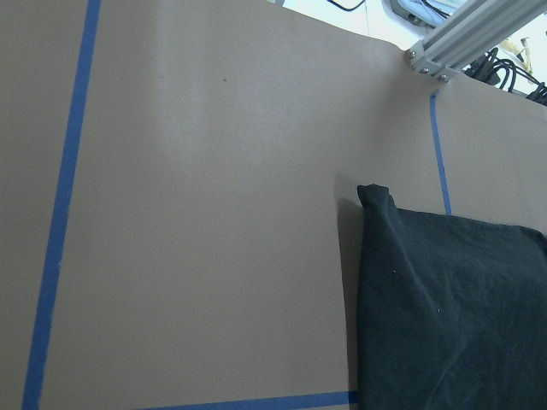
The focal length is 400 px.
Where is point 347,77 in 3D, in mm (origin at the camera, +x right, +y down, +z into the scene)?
(84, -149, 456)

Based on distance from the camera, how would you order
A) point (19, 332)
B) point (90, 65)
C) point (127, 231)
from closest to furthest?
point (19, 332) → point (127, 231) → point (90, 65)

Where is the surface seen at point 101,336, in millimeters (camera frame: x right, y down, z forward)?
(-118, 88, 272)

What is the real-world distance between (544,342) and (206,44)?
495mm

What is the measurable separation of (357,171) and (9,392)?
0.34m

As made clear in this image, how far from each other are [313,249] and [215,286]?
0.10 m

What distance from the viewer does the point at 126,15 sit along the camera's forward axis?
13.89 inches

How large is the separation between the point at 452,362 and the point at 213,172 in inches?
11.25

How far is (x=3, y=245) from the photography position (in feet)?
0.86

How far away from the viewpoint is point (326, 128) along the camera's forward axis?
0.42 metres

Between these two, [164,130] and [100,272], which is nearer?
[100,272]

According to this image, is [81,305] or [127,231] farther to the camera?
[127,231]

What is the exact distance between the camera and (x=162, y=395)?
0.28 m

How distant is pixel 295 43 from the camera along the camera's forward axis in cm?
43.5

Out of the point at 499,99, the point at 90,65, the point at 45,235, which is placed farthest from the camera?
the point at 499,99

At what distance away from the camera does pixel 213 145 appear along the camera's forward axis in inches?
13.93

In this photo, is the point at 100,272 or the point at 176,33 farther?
the point at 176,33

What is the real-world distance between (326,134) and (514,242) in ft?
0.93

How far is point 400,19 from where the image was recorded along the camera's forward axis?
719 mm

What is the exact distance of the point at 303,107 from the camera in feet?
1.36

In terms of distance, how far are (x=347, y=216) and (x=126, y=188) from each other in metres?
0.21

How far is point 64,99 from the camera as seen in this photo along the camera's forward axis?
308mm

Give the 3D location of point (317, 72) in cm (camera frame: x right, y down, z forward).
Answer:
(4.8, -14.9, 43.7)
